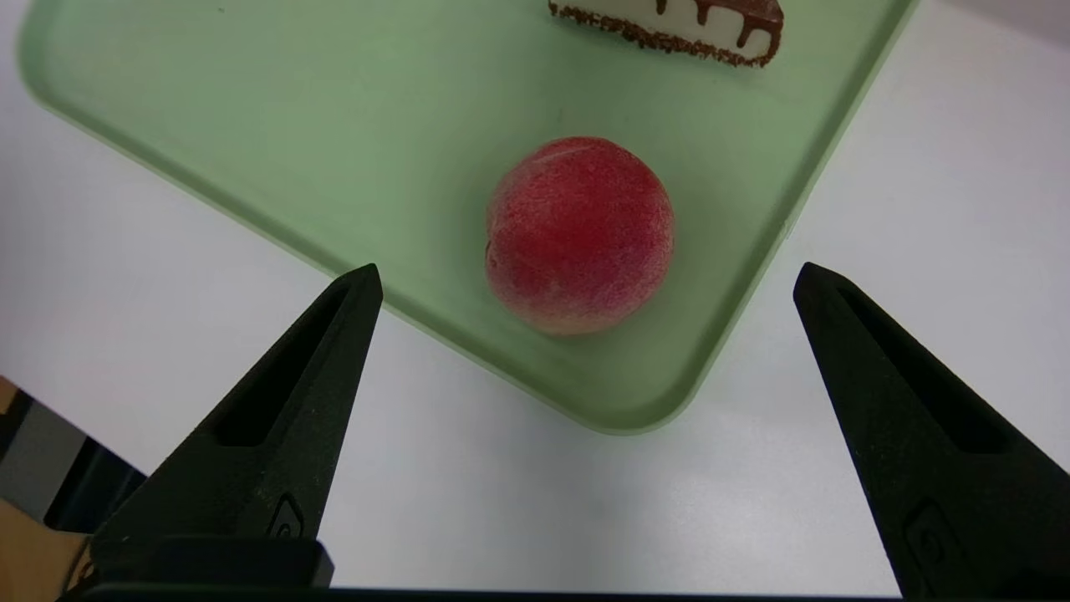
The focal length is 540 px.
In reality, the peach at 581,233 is 6.5 cm wide.
